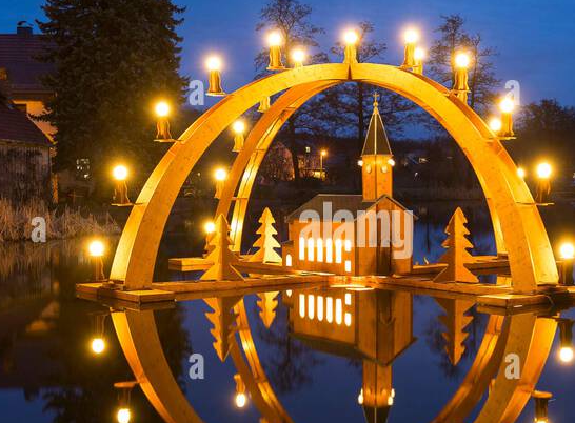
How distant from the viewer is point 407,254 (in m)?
17.0

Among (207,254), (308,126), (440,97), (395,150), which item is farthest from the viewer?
(395,150)

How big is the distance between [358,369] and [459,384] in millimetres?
1320

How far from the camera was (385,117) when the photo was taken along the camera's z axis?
179ft

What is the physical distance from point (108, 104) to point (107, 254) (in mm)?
13226

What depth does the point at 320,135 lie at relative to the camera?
53082mm

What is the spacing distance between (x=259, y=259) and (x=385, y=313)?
677 cm

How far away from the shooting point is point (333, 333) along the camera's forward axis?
11463 mm

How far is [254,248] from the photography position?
68.6ft

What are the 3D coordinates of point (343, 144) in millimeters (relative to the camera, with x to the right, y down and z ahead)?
(4325, -4993, 63083)

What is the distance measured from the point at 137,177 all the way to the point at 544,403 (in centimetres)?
2950

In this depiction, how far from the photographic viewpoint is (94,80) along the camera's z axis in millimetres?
35821

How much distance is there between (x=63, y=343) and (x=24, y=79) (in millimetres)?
45565

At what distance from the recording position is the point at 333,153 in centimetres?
6448

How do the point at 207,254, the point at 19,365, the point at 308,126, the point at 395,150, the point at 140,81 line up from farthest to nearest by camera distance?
the point at 395,150
the point at 308,126
the point at 140,81
the point at 207,254
the point at 19,365

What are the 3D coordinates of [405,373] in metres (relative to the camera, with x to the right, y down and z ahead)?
(1.30, 1.77, 8.89)

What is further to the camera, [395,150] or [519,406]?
[395,150]

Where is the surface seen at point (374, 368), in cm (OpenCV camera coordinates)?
(98, 177, 916)

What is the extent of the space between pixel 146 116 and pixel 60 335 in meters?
25.2

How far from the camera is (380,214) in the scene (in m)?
16.3

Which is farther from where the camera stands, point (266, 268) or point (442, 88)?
point (266, 268)

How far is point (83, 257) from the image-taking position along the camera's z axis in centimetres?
2381
